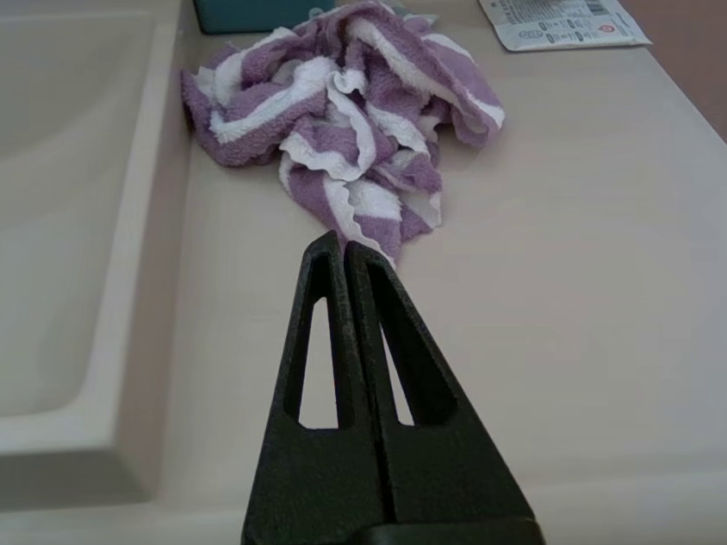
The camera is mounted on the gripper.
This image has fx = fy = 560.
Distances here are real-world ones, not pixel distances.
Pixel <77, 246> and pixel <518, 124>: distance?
32.0 centimetres
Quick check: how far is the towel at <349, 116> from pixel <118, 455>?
22.9 centimetres
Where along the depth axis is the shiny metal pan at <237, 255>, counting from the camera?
This photo doesn't show any shiny metal pan.
